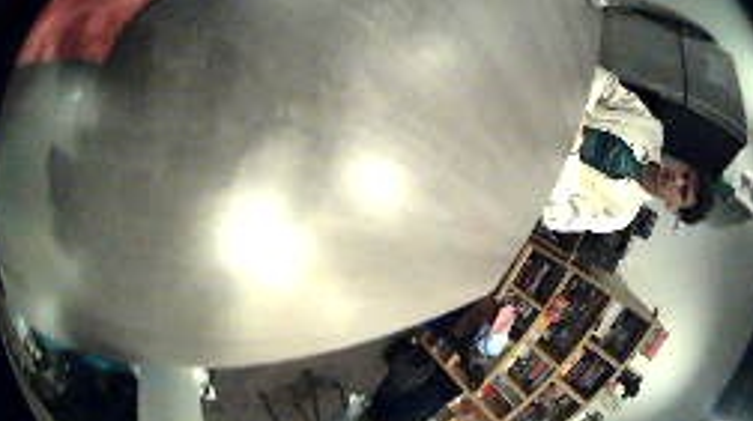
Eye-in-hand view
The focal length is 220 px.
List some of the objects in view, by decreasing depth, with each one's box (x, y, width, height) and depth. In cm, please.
ceiling light: [347, 155, 59, 60]; 16.9 cm
ceiling light: [215, 194, 99, 96]; 13.7 cm

